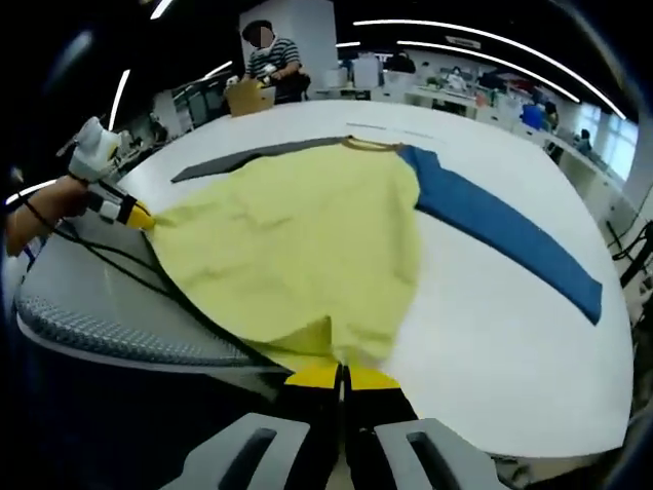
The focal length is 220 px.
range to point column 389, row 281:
7 inches.
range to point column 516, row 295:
6 inches.
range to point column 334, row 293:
6 inches.
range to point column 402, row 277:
7 inches.
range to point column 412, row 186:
10 inches.
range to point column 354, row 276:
7 inches.
